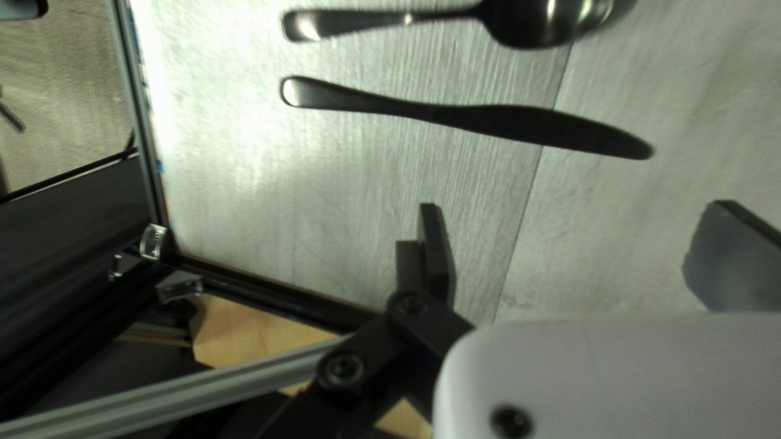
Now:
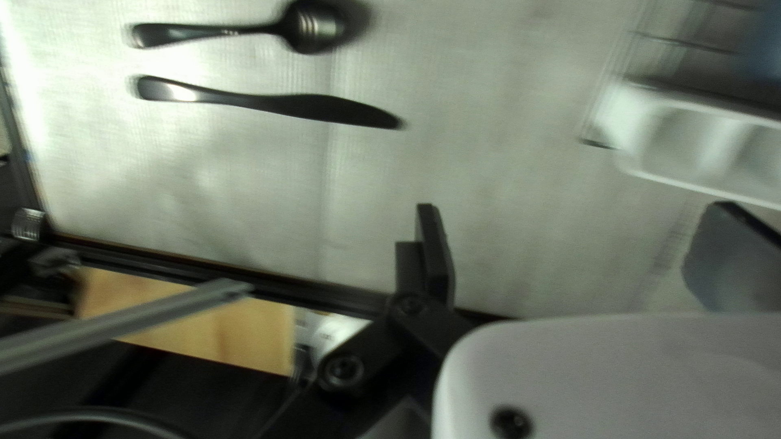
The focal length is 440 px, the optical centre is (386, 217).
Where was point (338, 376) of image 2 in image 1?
on the gripper
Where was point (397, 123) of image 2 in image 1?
[650, 152]
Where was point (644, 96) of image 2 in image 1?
out of view
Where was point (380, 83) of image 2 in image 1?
[632, 91]
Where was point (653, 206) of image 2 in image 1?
out of view
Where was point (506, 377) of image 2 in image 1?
on the gripper
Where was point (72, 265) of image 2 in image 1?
[196, 292]
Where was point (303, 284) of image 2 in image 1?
hidden
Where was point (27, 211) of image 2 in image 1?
[155, 228]
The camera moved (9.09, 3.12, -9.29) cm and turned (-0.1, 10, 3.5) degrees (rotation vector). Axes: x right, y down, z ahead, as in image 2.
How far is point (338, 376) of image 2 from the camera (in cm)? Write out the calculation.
In image 1: it moves with the camera, so can't triangulate
Depth by eye ~ 9.6 cm
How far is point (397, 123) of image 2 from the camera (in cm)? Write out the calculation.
In image 1: (650, 152)
Lens distortion: small
With the camera's turn undone = (650, 152) rotated by (0.1, -10, -3.5) degrees = (551, 144)
Shift in x = 551 - 397 = 154 px
Pixels from centre = 551 - 386 = 165 px
Depth = (focal length * move right - pixels from centre * move ahead) / shift = (440 * 9.09 - 165 * (-9.29)) / 154 = (3999.6 - (-1532.85)) / 154 = 5532.45 / 154 = 35.9 cm
